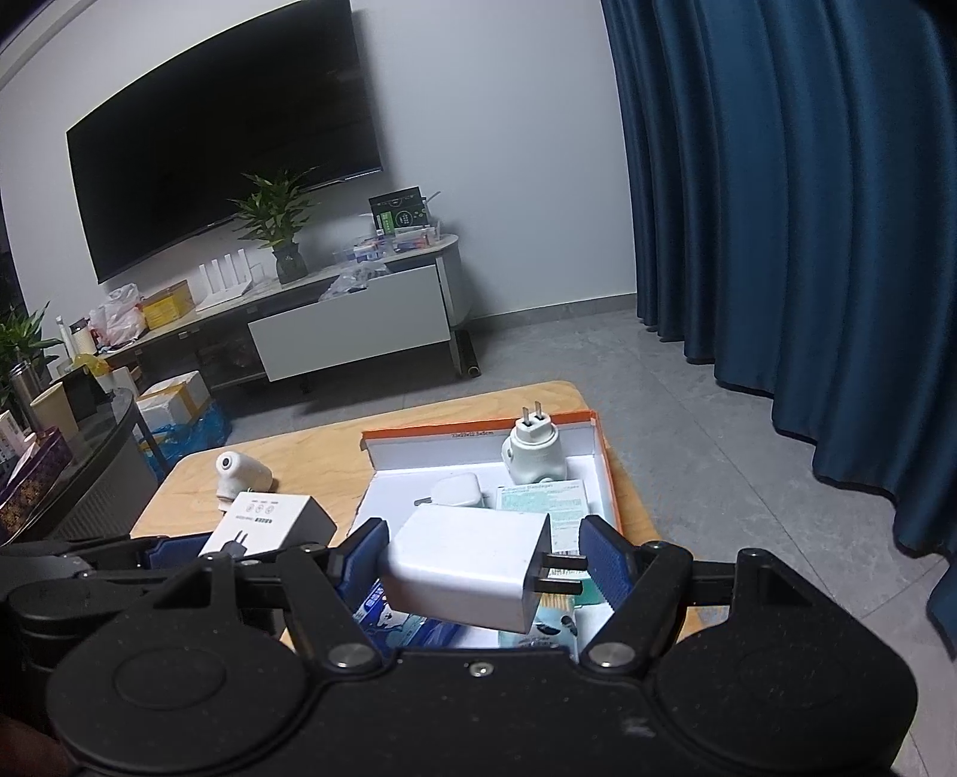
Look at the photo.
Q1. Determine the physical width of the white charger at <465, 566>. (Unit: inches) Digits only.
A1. 1.8

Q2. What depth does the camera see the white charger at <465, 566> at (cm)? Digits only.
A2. 11.2

